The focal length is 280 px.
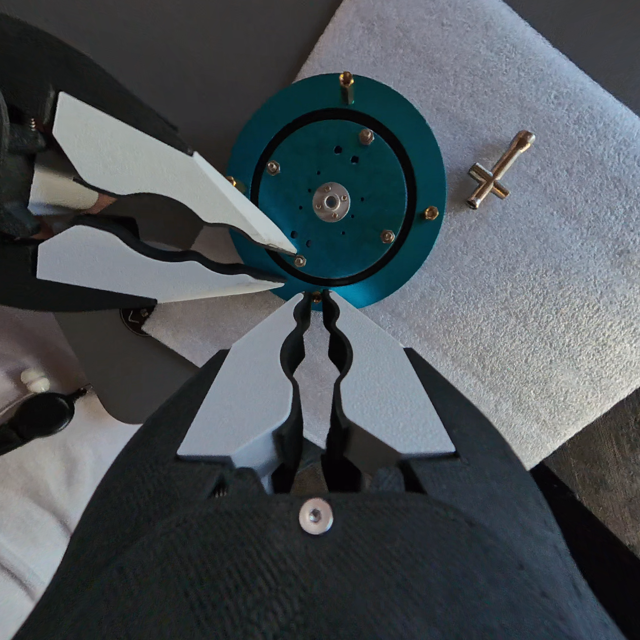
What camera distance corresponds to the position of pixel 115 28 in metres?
0.170

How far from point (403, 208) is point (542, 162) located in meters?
0.095

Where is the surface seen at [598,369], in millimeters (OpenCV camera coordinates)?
(191, 34, 192)

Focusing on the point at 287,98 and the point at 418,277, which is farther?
the point at 418,277

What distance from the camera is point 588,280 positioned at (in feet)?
0.584

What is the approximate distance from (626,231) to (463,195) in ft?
0.334

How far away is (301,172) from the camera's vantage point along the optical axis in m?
0.153

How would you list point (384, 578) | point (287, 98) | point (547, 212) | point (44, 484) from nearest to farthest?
point (384, 578), point (287, 98), point (547, 212), point (44, 484)

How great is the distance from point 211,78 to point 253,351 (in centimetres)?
18.1

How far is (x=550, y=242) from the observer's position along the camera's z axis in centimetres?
17.4

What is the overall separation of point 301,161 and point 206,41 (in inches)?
3.97

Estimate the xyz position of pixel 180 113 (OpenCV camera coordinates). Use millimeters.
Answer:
(-87, -129, 176)

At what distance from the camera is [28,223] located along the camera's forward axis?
10.3cm

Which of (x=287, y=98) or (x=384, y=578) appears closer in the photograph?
(x=384, y=578)

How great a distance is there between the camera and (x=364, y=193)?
0.498 feet

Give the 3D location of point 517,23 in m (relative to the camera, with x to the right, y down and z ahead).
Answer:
(0.110, -0.165, 0.156)

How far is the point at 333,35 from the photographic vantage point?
162mm

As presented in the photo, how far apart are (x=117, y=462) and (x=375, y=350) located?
2.97 inches

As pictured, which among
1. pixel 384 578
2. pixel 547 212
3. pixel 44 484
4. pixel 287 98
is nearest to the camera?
pixel 384 578

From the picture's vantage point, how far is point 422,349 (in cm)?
19.1

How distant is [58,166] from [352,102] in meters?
0.135

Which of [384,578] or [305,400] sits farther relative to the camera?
[305,400]

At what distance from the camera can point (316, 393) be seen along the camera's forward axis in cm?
20.1
